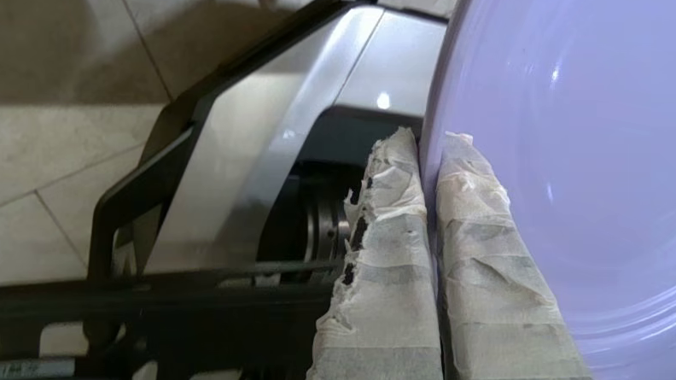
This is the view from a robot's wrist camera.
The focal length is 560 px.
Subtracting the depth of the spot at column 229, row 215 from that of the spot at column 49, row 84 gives 5.1 in.
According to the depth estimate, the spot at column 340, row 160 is 20.5 in from the camera.
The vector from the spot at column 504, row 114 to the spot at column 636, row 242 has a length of 3.1 in.
